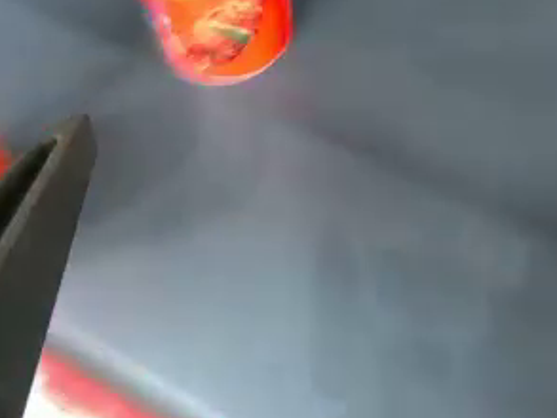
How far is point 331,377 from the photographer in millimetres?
255

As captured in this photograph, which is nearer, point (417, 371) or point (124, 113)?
point (417, 371)

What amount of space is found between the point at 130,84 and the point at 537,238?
0.213m

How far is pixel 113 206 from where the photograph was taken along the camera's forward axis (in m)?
0.292

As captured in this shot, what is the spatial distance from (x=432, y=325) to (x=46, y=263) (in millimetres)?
196

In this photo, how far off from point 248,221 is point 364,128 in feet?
0.244

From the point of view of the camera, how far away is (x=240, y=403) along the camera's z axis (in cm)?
25.2

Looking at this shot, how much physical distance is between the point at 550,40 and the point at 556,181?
8.4 cm

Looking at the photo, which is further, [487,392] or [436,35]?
[436,35]

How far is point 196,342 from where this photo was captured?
0.863 feet

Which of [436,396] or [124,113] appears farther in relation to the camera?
[124,113]

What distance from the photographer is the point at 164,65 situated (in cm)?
32.7

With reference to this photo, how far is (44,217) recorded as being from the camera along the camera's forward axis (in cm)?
9.8

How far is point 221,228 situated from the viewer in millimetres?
284

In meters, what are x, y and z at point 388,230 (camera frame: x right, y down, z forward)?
(0.049, 0.010, 0.280)

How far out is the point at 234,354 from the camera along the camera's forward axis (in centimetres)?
26.1

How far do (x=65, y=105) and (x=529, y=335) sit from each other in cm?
24.5

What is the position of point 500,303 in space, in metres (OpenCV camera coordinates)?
(0.093, 0.039, 0.264)

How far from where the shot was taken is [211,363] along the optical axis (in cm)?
25.9

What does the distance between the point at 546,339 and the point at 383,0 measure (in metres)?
0.194

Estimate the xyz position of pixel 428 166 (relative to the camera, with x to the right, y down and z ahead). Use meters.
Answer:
(0.071, -0.020, 0.293)
